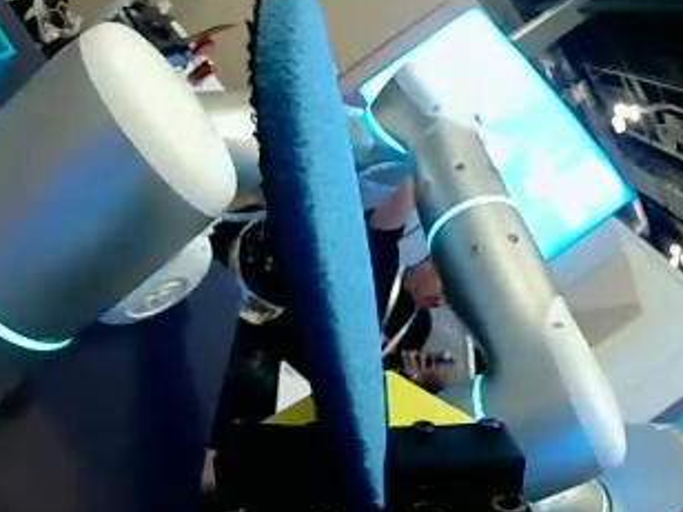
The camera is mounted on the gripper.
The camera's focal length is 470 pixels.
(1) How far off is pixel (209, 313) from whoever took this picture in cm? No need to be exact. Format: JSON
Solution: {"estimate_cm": 93}
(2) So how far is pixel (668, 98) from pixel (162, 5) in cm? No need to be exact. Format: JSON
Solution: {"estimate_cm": 592}
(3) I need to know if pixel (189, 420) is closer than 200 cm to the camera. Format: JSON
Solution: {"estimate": true}
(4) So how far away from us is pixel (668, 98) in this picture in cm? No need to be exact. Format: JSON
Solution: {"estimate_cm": 473}
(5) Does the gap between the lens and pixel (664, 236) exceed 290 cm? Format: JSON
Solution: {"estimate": true}
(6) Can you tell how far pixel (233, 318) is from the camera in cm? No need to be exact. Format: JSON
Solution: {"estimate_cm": 100}
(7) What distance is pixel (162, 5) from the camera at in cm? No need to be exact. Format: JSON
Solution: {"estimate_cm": 170}
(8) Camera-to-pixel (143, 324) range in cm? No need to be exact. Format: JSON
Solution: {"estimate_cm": 74}
